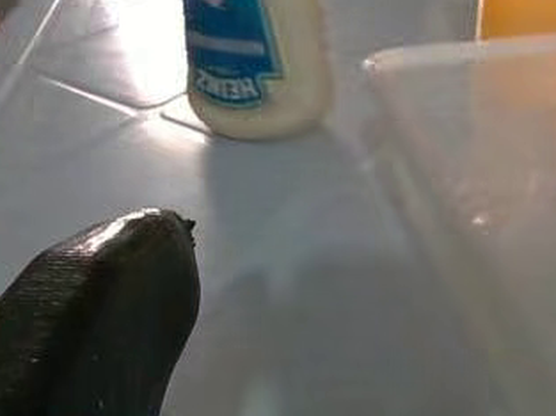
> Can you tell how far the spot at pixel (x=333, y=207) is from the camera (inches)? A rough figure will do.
10 in
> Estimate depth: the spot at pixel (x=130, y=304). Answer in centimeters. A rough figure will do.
8 cm
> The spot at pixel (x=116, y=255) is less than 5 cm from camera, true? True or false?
false
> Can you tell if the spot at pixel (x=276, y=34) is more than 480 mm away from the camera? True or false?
false
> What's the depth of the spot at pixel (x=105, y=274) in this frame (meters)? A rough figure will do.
0.08 m
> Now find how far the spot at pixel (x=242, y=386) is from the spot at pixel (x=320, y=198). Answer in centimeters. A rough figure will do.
10 cm
